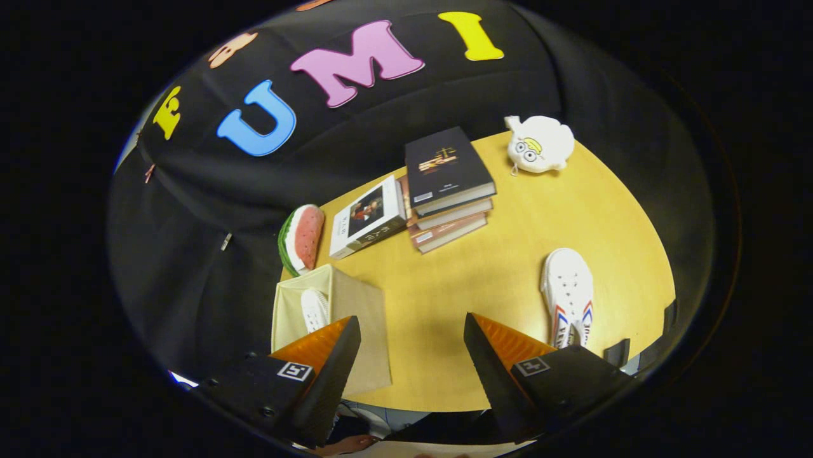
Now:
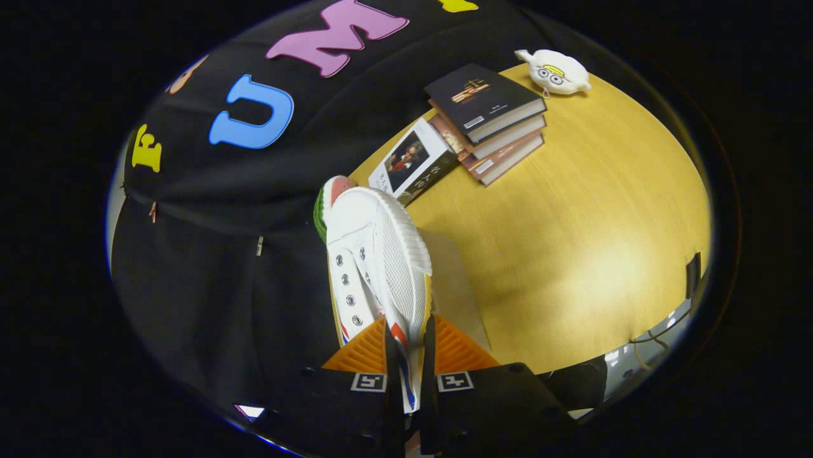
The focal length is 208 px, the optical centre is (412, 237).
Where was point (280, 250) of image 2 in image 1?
[243, 251]
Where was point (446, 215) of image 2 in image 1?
[384, 271]
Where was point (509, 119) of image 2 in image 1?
[456, 199]
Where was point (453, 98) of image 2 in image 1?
[420, 165]
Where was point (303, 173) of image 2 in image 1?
[285, 190]
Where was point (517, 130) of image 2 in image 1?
[462, 210]
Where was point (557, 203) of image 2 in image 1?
[477, 281]
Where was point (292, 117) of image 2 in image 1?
[290, 137]
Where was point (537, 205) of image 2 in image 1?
[458, 279]
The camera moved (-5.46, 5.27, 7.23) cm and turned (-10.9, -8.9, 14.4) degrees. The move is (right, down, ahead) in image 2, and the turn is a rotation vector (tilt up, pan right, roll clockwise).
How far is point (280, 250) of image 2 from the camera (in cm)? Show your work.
In image 1: (243, 251)
Lens distortion: too large to triangulate
Depth by eye ≈ 100.0 cm
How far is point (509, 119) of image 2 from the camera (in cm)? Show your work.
In image 1: (456, 199)
Lens distortion: too large to triangulate
Depth by eye ≈ 26.7 cm
